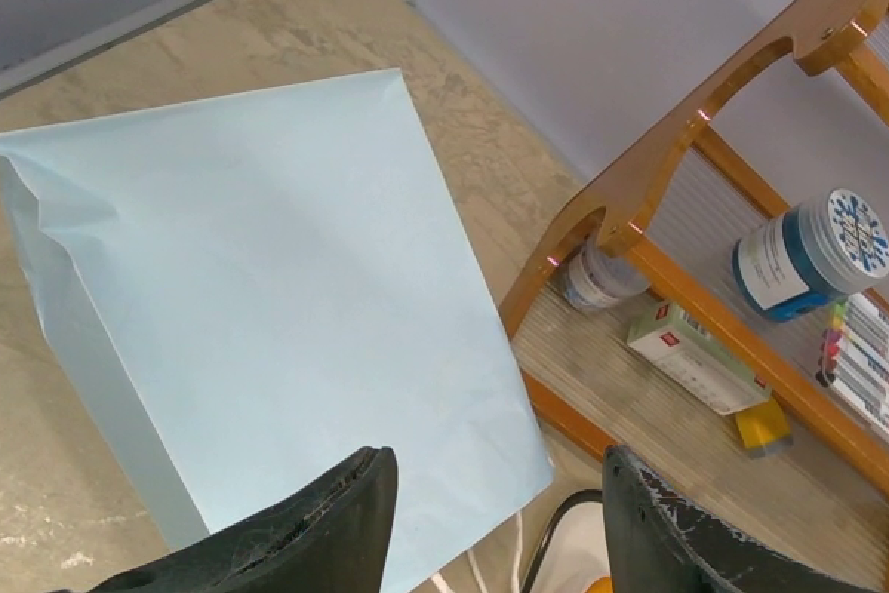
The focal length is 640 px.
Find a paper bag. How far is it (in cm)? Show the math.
Position in the image: (264, 306)
Edge pixels: (88, 408), (475, 261)
Span in pixels = sqrt((475 - 88)^2 + (408 - 261)^2) = 414 px
Real span: about 21.5 cm
Depth = focal length * real span / span in pixels = 640 * 21.5 / 414 = 33.2 cm
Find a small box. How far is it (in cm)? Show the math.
Position in the image: (670, 338)
Edge pixels: (641, 317), (757, 404)
Span in pixels = sqrt((757 - 641)^2 + (404 - 317)^2) = 145 px
Real span: about 12.3 cm
Depth = focal length * real span / span in pixels = 640 * 12.3 / 145 = 54.3 cm
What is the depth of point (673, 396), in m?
0.562
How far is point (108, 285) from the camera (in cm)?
27.3
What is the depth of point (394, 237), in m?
0.367
